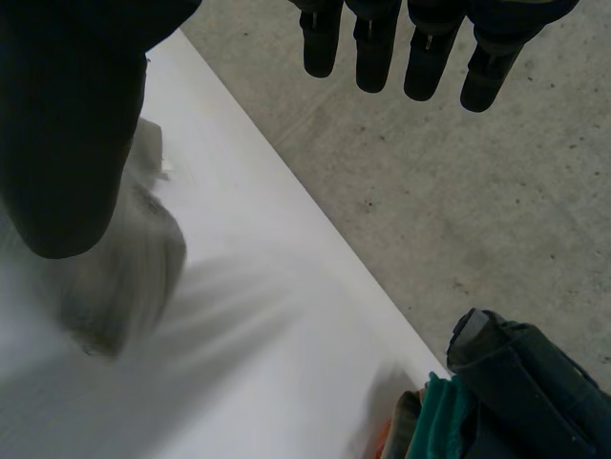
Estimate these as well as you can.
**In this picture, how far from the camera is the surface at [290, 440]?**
Looks like 263 mm.

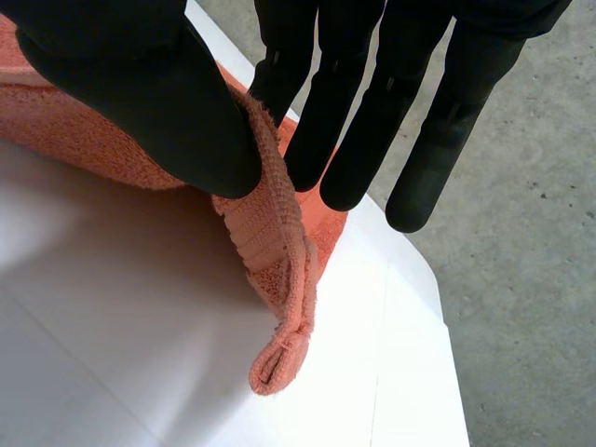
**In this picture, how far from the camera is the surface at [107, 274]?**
Looks like 177 mm.

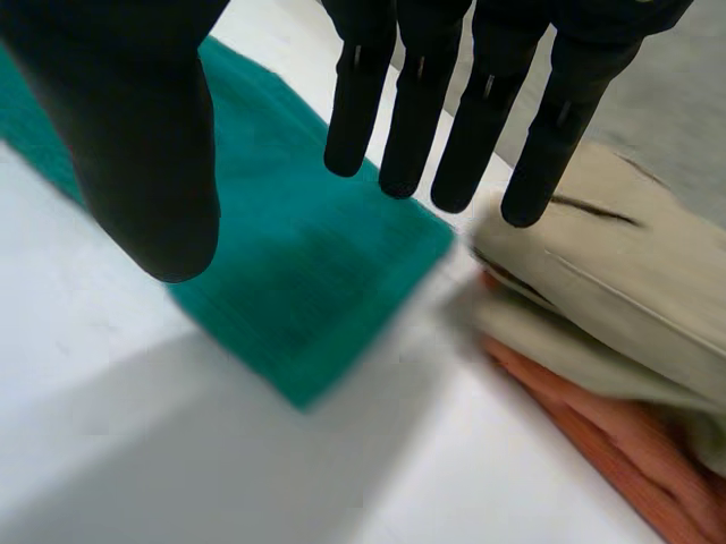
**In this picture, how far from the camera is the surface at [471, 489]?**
Looks like 175 mm.

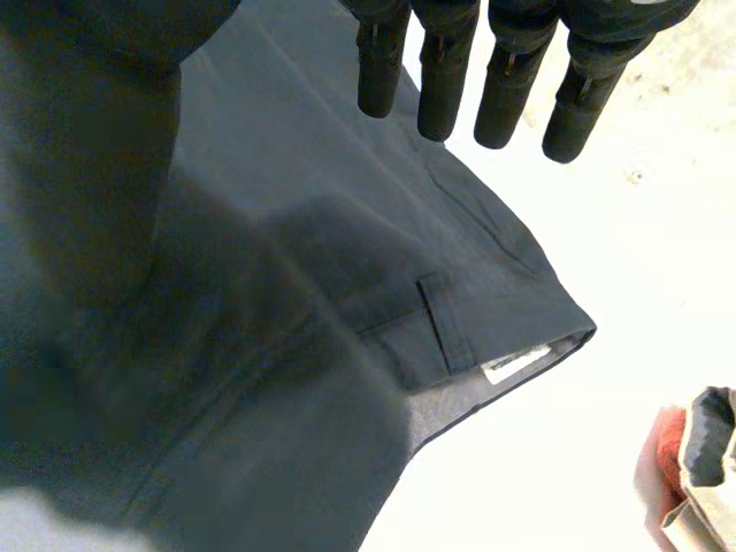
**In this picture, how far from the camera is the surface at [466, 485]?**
Looks like 248 mm.

